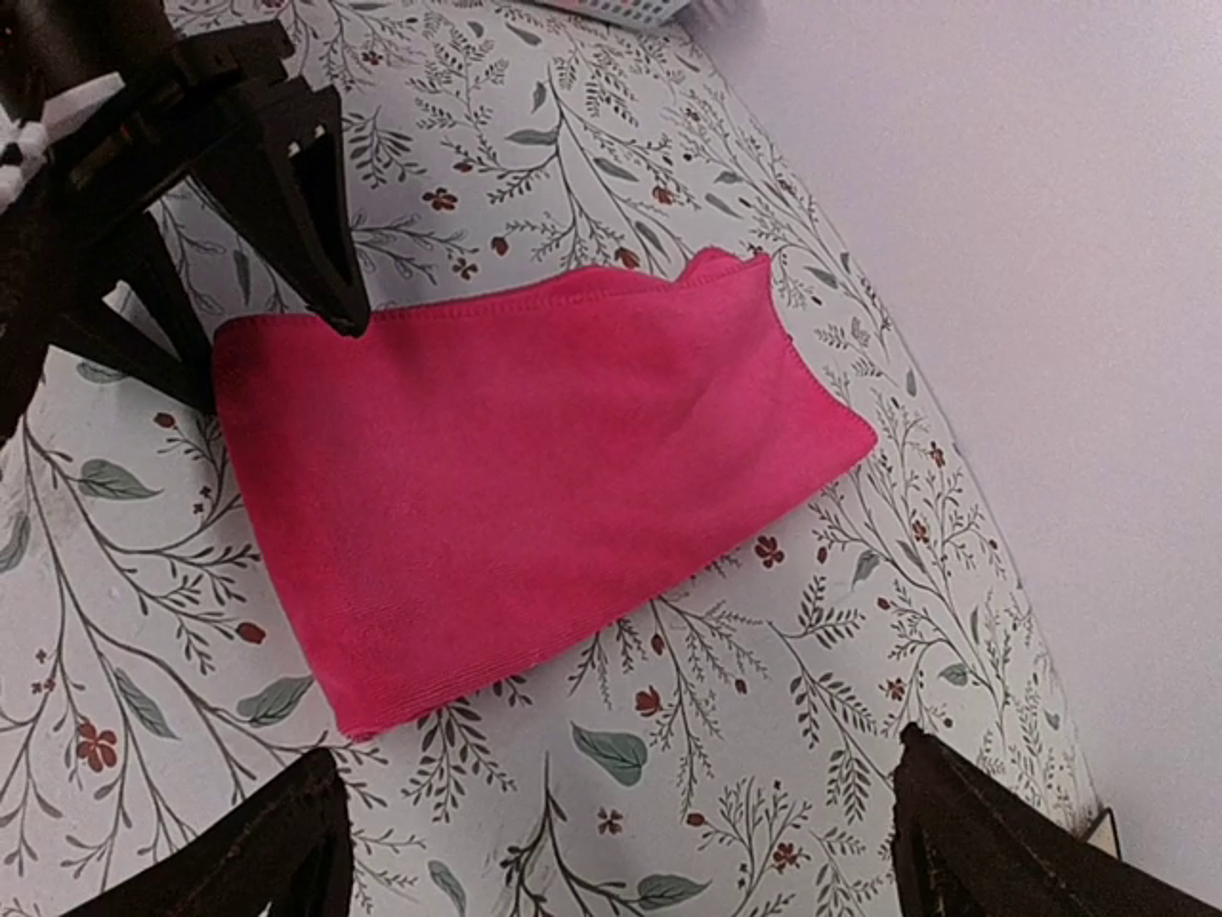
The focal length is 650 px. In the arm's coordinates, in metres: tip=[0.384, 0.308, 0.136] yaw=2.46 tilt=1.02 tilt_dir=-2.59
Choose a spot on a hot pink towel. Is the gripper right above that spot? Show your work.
Hot pink towel: pixel (485, 476)
Where the gripper would land: (440, 778)
Offset right in the image ~ 0.006 m
Offset up in the image ~ 0.107 m
Image right, in the arm's axes = (cos(yaw), sin(yaw)) = (cos(2.46), sin(2.46)) = (-0.777, 0.630)
Image up, in the arm's axes = (-sin(yaw), cos(yaw)) = (-0.630, -0.777)
Move = offset right * image right + offset up * image up = 0.006 * (-0.777, 0.630) + 0.107 * (-0.630, -0.777) = (-0.072, -0.079) m
Goal = tip + move = (0.384, 0.308) + (-0.072, -0.079) = (0.312, 0.229) m
Length of the move = sqrt((-0.072)**2 + (-0.079)**2) = 0.107 m
Lined up (within 0.02 m)? 0.107 >= 0.02, so no
